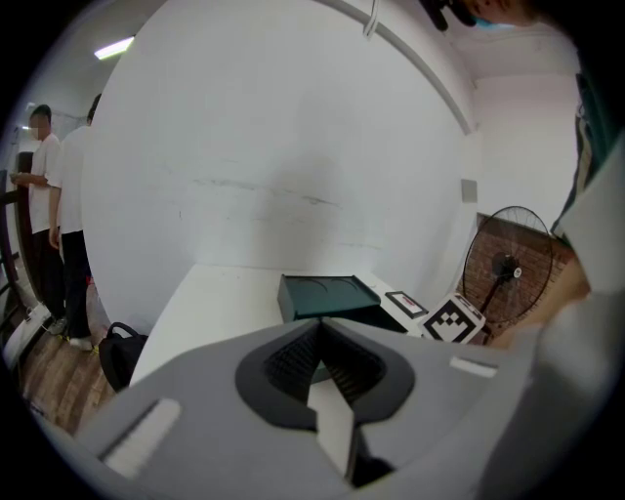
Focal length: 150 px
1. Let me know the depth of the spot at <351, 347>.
70 millimeters
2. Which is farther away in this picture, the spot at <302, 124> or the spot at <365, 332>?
the spot at <302, 124>
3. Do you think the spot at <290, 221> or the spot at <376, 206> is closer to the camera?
the spot at <290, 221>
